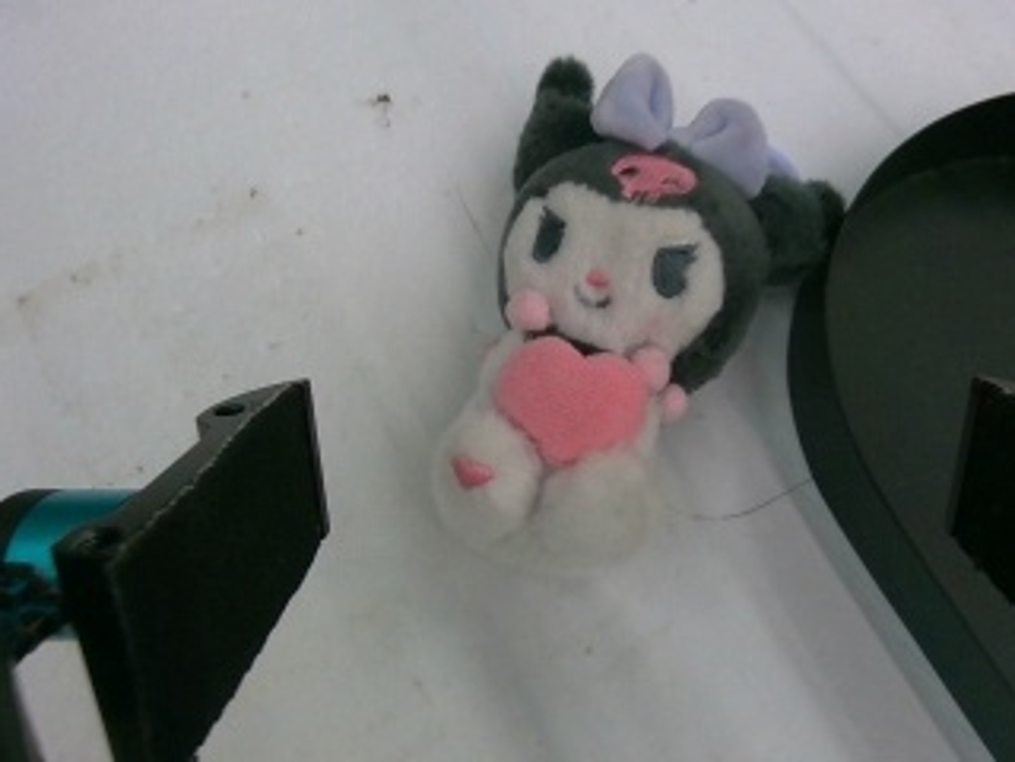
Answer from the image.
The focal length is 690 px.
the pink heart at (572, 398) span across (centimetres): 2.3
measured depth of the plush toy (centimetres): 14.5
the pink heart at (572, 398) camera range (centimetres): 13.2
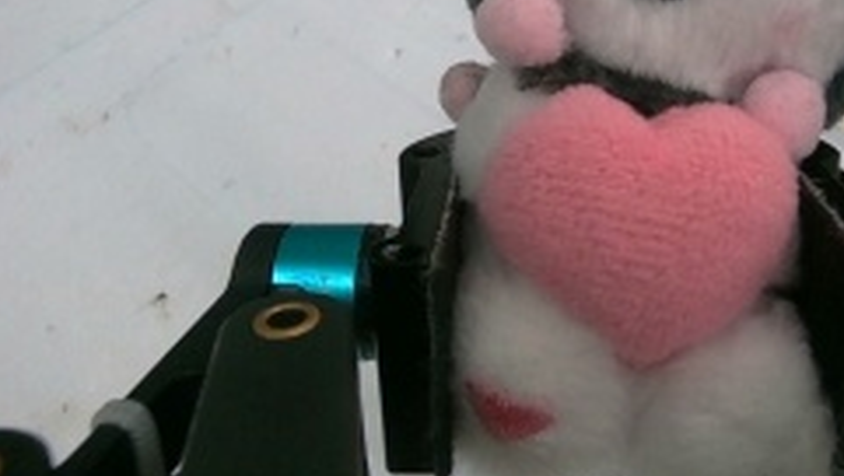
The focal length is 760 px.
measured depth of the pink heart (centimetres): 7.4
